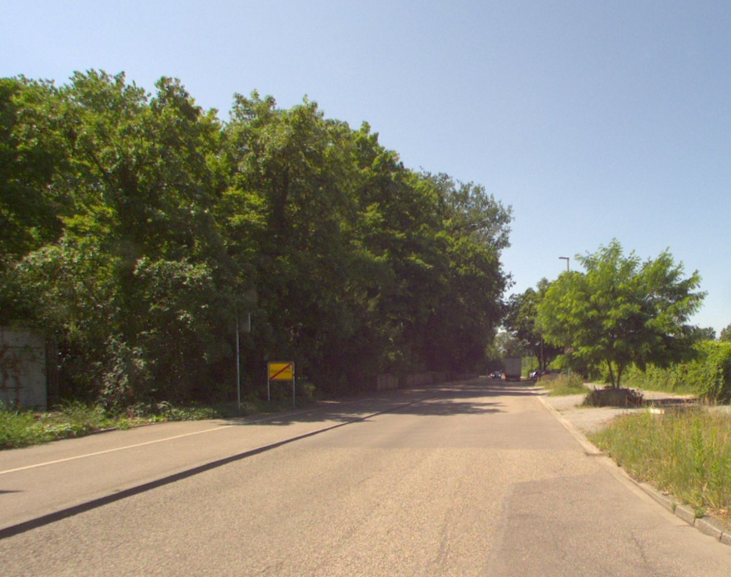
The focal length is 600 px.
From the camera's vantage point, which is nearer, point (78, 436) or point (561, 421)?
point (78, 436)

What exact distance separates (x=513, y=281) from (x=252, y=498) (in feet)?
196

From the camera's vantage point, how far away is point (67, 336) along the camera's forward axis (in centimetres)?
2215

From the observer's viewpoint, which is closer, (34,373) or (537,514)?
(537,514)

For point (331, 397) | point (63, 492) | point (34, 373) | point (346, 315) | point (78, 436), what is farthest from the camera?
point (331, 397)

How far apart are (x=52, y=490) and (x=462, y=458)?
228 inches

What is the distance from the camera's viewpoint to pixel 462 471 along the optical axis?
8659 mm

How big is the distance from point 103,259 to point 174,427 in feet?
24.0

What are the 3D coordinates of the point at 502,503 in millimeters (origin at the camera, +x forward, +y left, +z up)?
(6346, -1547, -2361)

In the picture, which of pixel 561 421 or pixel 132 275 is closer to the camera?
pixel 561 421

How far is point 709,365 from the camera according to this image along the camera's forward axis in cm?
2421

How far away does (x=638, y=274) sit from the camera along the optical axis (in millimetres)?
23280

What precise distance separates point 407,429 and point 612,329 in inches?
380

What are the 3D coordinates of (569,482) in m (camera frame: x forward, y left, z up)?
(7.48, -2.75, -2.55)

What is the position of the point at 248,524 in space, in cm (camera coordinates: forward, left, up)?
(593, 108, -226)

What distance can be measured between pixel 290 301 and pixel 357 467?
17.0 metres

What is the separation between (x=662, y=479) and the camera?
670 cm

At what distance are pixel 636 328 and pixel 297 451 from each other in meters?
15.3

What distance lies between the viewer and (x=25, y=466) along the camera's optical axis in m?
9.72

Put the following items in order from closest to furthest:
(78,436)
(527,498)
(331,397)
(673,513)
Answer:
(673,513)
(527,498)
(78,436)
(331,397)

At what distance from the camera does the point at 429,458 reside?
10.1 metres

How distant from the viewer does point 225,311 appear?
755 inches

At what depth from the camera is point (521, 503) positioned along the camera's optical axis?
20.8ft
